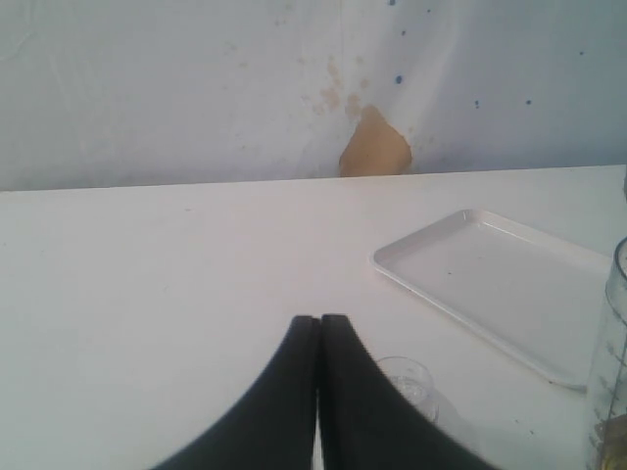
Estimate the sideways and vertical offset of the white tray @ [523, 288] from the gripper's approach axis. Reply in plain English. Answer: You'd move 19.4 cm right and 15.1 cm down.
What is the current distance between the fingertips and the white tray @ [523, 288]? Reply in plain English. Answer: That's about 38.5 cm.
